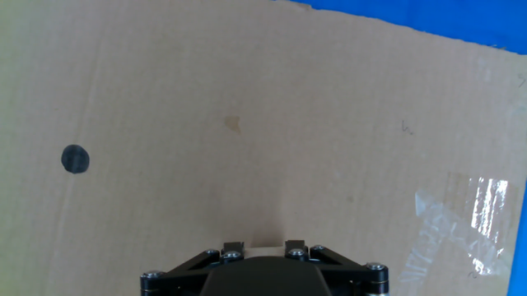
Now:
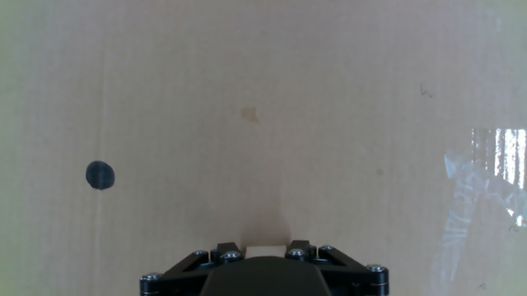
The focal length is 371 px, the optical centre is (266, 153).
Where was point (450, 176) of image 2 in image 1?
[418, 214]
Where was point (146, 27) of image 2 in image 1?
[145, 22]
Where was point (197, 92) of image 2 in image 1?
[184, 93]
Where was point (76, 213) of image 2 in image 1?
[45, 193]
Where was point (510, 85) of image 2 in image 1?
[490, 134]
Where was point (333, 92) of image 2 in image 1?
[317, 114]
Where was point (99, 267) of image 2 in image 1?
[59, 250]
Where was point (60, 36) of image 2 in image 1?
[60, 18]
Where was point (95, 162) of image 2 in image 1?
[73, 146]
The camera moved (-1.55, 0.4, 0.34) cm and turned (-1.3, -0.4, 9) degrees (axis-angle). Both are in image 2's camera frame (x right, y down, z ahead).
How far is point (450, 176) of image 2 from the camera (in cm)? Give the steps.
Same point in image 1: (418, 214)
Lens distortion: small
With the camera's turn undone = (418, 214) rotated by (1.3, 0.4, -9) degrees = (428, 181)
Shift in x = 428 - 450 = -22 px
Pixels from centre = 428 - 266 = 162 px
Depth = (focal length × move right - pixels from centre × move ahead) / shift = (371 × (-1.55) - 162 × 0.34) / (-22) = (-575.05 - 55.08) / (-22) = -630.13 / (-22) = 28.6 cm
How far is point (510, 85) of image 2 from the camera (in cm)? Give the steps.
Same point in image 1: (490, 134)
Lens distortion: small
With the camera's turn undone = (490, 134) rotated by (1.3, 0.4, -9) degrees = (488, 90)
Shift in x = 488 - 510 = -22 px
Pixels from centre = 488 - 266 = 222 px
Depth = (focal length × move right - pixels from centre × move ahead) / shift = (371 × (-1.55) - 222 × 0.34) / (-22) = (-575.05 - 75.48) / (-22) = -650.53 / (-22) = 29.6 cm
